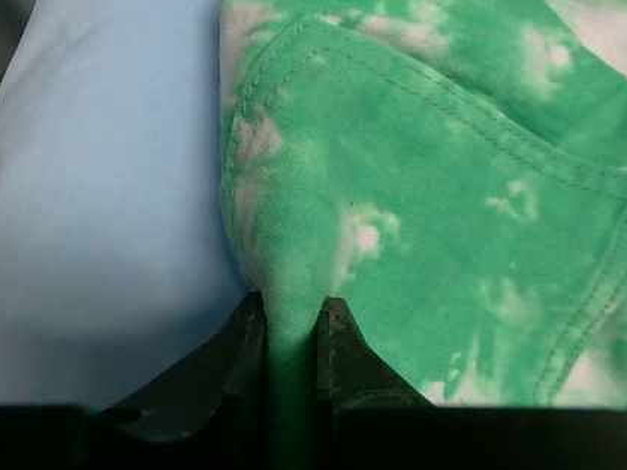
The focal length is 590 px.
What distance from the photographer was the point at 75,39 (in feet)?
0.575

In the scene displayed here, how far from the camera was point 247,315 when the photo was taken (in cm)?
12.5

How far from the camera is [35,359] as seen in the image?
160 mm

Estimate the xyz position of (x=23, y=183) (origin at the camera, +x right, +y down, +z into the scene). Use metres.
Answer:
(-0.081, -0.014, 0.163)

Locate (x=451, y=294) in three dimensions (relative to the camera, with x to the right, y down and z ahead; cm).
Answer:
(4.3, 1.9, 18.4)

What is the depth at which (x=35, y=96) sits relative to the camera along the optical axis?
17.0 centimetres

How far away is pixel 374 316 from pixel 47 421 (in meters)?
0.140

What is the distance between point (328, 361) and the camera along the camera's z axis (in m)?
0.098

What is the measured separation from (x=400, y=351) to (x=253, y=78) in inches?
3.49

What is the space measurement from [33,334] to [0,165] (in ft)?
0.159

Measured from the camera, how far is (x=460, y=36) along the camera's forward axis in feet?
0.596

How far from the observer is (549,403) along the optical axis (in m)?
0.191

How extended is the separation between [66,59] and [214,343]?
112 millimetres

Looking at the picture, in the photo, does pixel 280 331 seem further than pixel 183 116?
No

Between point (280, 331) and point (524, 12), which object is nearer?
point (280, 331)

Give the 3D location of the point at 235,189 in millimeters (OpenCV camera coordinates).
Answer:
(-20, -12, 154)

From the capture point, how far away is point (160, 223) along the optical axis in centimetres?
16.7

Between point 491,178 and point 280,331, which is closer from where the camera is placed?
point 280,331

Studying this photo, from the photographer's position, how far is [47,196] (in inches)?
6.44

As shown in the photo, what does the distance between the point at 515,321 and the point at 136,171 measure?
12.7 centimetres

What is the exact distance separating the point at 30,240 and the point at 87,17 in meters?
0.069
